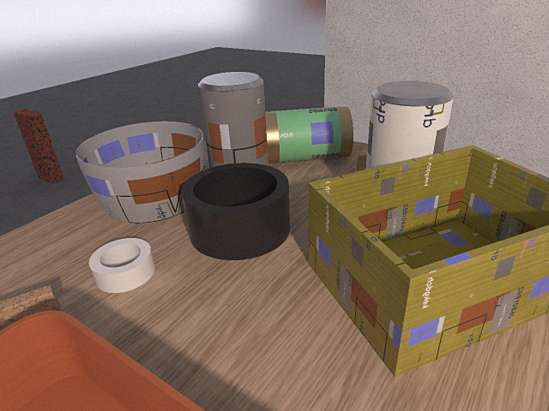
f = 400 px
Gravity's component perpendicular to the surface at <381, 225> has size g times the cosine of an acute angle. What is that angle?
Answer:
Approximately 90 deg
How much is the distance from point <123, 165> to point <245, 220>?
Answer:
Approximately 21.8 cm
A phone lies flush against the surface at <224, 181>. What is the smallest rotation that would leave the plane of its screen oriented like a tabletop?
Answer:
Approximately 90 deg
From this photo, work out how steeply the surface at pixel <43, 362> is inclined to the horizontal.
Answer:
Approximately 90 deg
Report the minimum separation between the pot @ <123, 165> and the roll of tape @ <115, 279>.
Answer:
Approximately 4.6 cm
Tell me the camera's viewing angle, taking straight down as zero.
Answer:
Approximately 60 deg
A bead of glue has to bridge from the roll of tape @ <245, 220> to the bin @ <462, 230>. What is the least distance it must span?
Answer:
Approximately 3.6 cm
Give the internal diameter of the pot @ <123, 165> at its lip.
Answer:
Approximately 12.4 cm
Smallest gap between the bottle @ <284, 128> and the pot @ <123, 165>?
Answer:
Approximately 4.5 cm
